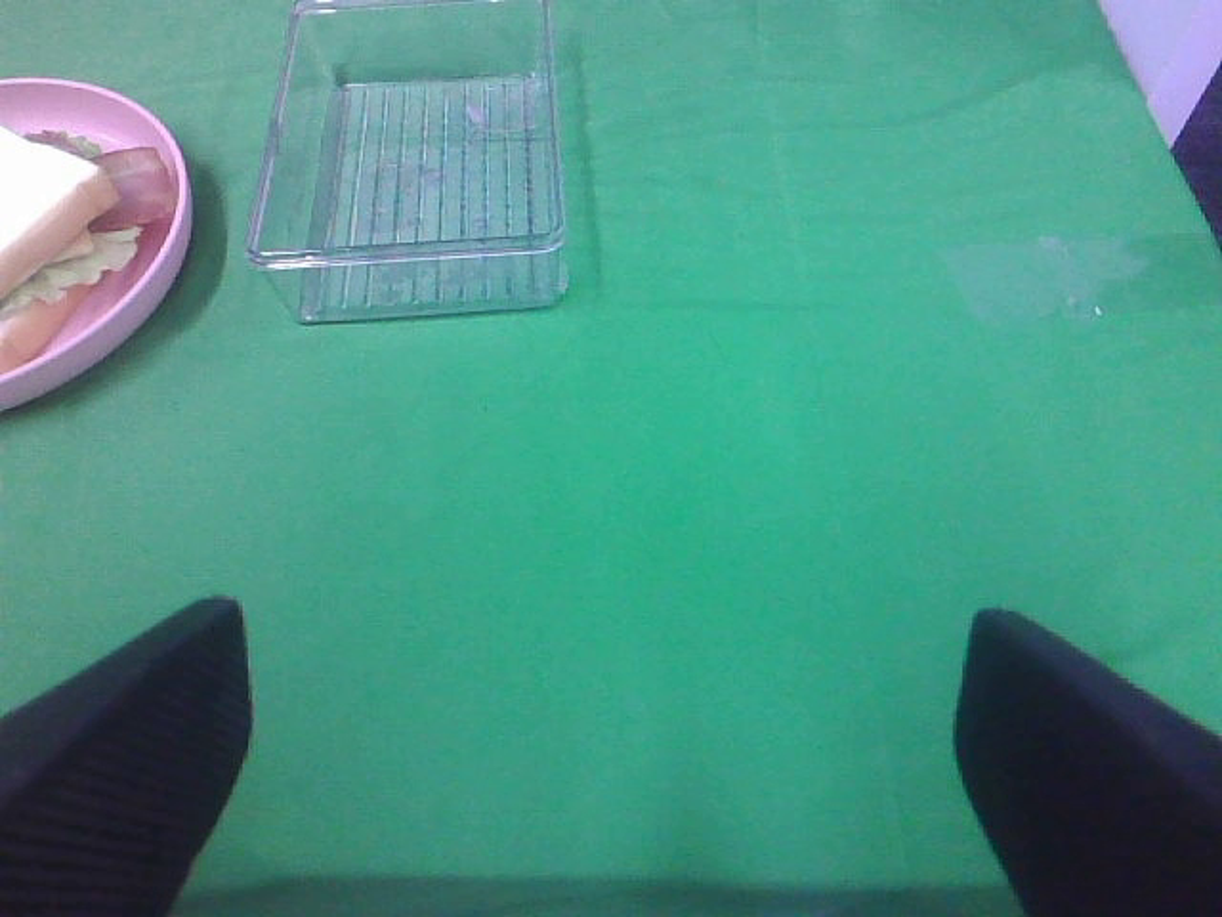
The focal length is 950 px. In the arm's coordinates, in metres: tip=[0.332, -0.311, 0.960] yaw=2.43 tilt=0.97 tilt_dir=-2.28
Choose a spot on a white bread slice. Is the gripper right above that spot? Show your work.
White bread slice: at (52, 191)
Going straight down, the gripper lands: below the image
Gap right in the image ≈ -0.244 m
Gap up in the image ≈ 0.294 m
Image right, in the arm's axes = (cos(yaw), sin(yaw)) = (cos(2.43), sin(2.43)) = (-0.757, 0.653)
Image up, in the arm's axes = (-sin(yaw), cos(yaw)) = (-0.653, -0.757)
Move = gap right × image right + gap up × image up = -0.244 × (-0.757, 0.653) + 0.294 × (-0.653, -0.757) = (-0.007, -0.382) m
Goal = tip + move = (0.332, -0.311) + (-0.007, -0.382) = (0.325, -0.693) m
Length of the move = √((-0.007)² + (-0.382)²) = 0.382 m
Lined up (within 0.02 m)? 0.382 ≥ 0.02, so no
